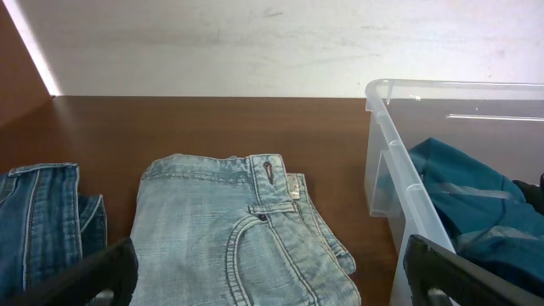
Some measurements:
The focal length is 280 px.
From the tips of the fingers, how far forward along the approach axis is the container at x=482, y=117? 0.234 metres
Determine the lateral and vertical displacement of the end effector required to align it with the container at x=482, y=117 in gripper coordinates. 0.244 metres right, 0.030 metres down
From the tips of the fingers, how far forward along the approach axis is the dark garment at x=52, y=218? 0.137 metres
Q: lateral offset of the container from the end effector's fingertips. 0.244 metres right
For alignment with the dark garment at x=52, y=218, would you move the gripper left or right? left
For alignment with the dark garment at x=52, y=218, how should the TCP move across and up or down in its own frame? 0.212 metres left, 0.099 metres down
